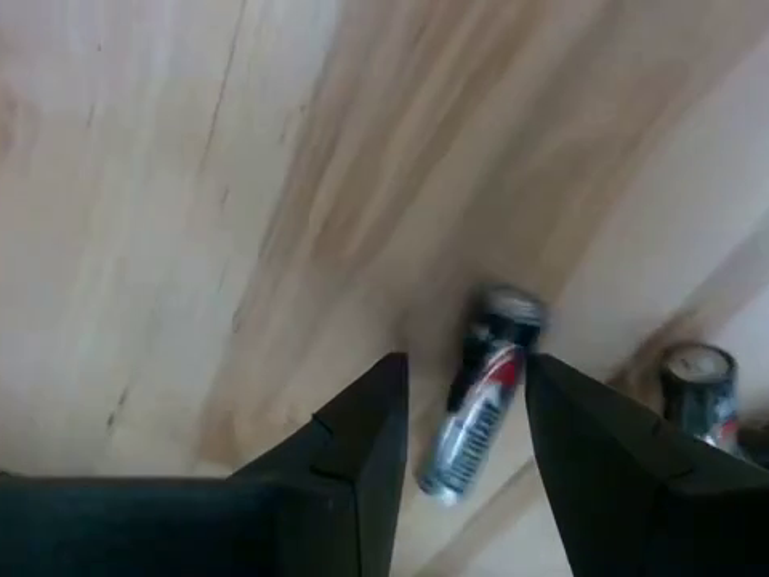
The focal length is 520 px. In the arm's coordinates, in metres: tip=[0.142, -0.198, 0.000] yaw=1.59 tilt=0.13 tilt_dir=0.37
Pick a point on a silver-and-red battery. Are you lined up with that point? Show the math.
Silver-and-red battery: pixel (505, 321)
Going straight down, the gripper lands at: (464, 385)
Offset right in the picture ≈ 0.007 m
Offset up in the picture ≈ 0.017 m
Picture right, in the arm's axes = (cos(yaw), sin(yaw)) = (cos(1.59), sin(1.59)) = (-0.019, 1.000)
Picture up, in the arm's axes = (-sin(yaw), cos(yaw)) = (-1.000, -0.019)
Move = offset right × picture right + offset up × picture up = 0.007 × (-0.019, 1.000) + 0.017 × (-1.000, -0.019) = (-0.017, 0.007) m
Goal = tip + move = (0.142, -0.198) + (-0.017, 0.007) = (0.125, -0.191) m
Distance to move = √((-0.017)² + 0.007²) = 0.018 m
Lined up (within 0.02 m)? 0.018 < 0.02, so yes
